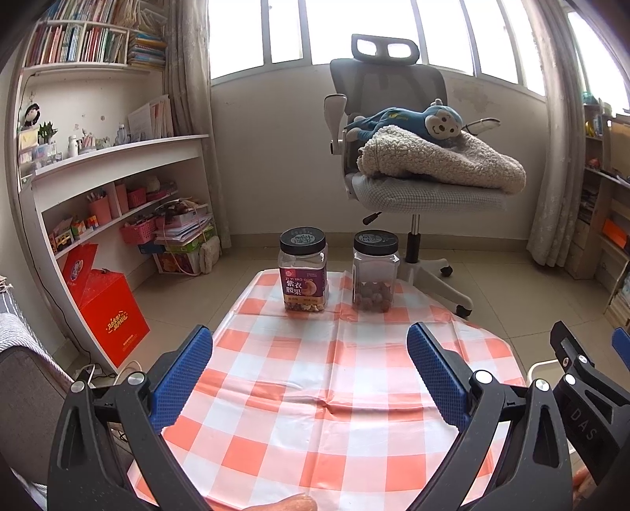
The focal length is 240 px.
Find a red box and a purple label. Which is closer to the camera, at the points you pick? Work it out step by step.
Red box: at (110, 288), depth ≈ 66.0 cm
Purple label: at (302, 286), depth ≈ 50.4 cm
Depths: 50.4 < 66.0
Answer: purple label
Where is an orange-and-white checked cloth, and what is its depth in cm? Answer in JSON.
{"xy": [320, 405], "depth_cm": 32.7}
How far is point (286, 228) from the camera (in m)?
1.448
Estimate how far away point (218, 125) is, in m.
1.195
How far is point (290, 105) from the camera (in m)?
1.109
